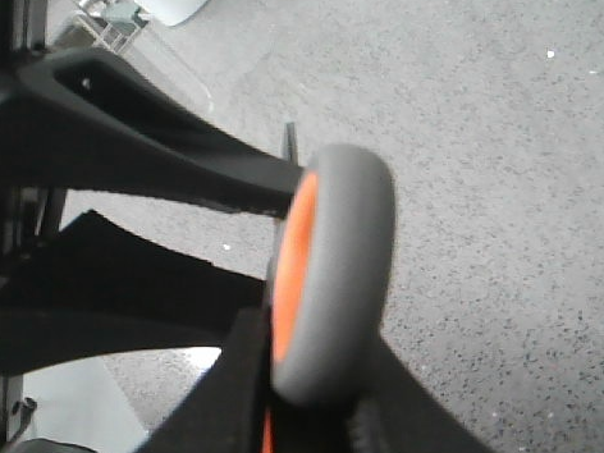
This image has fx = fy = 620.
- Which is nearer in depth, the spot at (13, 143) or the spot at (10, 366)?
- the spot at (13, 143)
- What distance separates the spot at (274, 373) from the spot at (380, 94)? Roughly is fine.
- approx. 54 cm
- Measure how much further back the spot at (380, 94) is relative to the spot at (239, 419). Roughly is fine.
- approx. 53 cm
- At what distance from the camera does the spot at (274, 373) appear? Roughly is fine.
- approx. 9 cm
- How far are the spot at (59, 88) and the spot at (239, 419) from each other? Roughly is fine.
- approx. 10 cm
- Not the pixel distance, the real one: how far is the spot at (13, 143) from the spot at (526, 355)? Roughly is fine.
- approx. 32 cm
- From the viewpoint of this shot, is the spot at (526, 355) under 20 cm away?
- no
